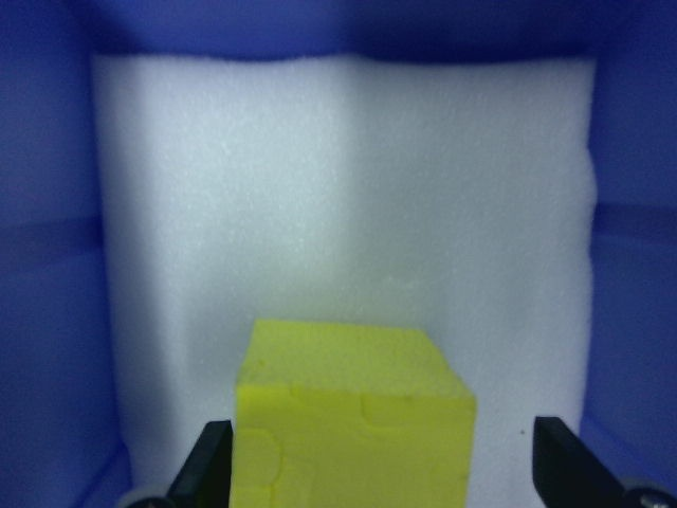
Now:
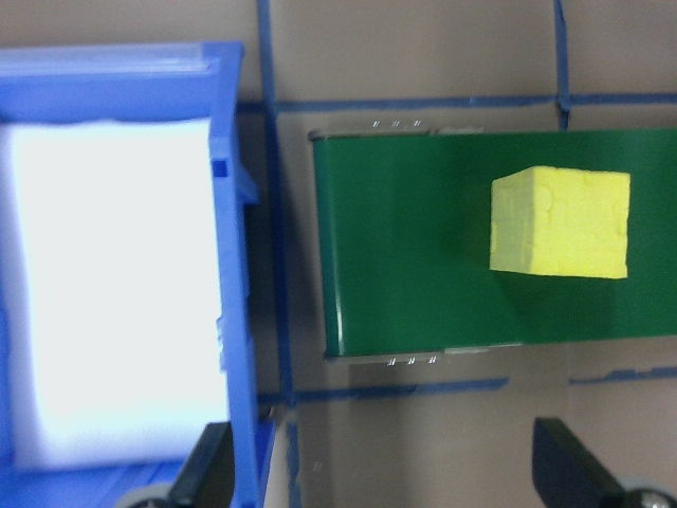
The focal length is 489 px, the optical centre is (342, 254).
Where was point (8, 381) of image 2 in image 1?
out of view
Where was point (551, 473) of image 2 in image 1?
on the gripper
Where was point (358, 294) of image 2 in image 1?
out of view
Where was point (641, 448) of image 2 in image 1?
out of view
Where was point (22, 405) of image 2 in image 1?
out of view
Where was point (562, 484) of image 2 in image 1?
on the gripper
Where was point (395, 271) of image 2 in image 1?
out of view
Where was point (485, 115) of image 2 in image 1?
out of view
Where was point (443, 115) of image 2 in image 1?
out of view
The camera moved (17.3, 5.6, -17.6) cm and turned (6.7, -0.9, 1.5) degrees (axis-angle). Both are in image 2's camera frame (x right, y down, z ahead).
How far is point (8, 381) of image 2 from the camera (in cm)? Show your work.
Same point in image 1: out of view, so can't triangulate
Estimated depth ≈ 35.4 cm
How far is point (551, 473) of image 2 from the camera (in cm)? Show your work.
Same point in image 1: it moves with the camera, so can't triangulate
Estimated depth ≈ 12.8 cm
